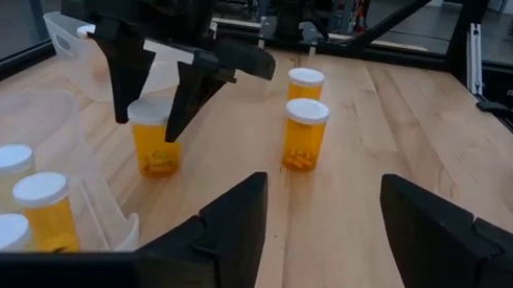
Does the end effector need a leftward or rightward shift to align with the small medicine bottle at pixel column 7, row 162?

It's left for the small medicine bottle at pixel column 7, row 162.

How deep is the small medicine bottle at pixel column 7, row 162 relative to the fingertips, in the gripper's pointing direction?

Approx. 9.9 cm.

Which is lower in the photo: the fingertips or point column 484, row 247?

Point column 484, row 247 is lower in the photo.

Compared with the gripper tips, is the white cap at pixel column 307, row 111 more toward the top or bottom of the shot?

The white cap at pixel column 307, row 111 is closer to the top edge than the gripper tips.

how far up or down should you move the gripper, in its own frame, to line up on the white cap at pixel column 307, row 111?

The gripper's vertical error to the white cap at pixel column 307, row 111, expressed in its own frame, is 3.7 cm down.

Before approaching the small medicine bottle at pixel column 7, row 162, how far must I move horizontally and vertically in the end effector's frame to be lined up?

The alignment correction needed for the small medicine bottle at pixel column 7, row 162 in the gripper's own frame is 19.8 cm left and 3.5 cm down.

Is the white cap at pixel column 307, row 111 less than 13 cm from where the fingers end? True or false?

false

